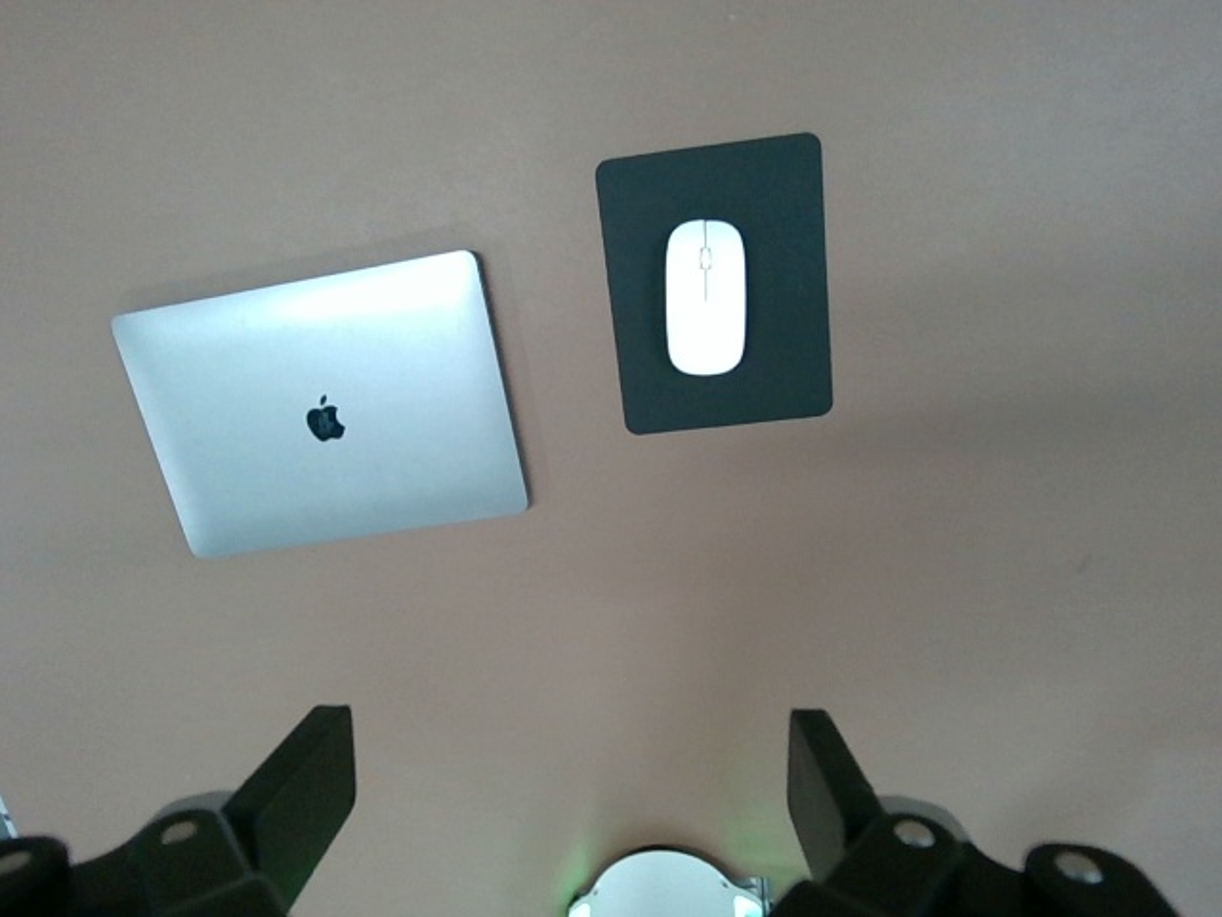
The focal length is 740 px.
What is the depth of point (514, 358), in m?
0.587
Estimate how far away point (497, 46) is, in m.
0.523
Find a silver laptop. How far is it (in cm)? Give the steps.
Pixel: (325, 409)
Edges: (296, 283), (343, 537)
Apparent span = sqrt((343 - 296)^2 + (537 - 283)^2) = 258 px
True span: about 21.1 cm
Depth = focal length * true span / apparent span = 740 * 21.1 / 258 = 60.5 cm
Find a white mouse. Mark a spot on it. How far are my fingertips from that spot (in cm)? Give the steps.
Where the fingertips would meet: pixel (570, 746), depth: about 16.4 cm
White mouse: pixel (707, 262), depth: about 53.0 cm
Ahead = object depth - fingertip depth = 53.0 - 16.4 = 36.6 cm
Right of the fingertips: about 7.5 cm
Down from the fingertips: about -20.9 cm
Straight-line distance = sqrt(ahead^2 + right^2 + down^2) = sqrt(36.6^2 + 7.5^2 + (-20.9)^2) = 42.8 cm
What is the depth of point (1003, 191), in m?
0.532
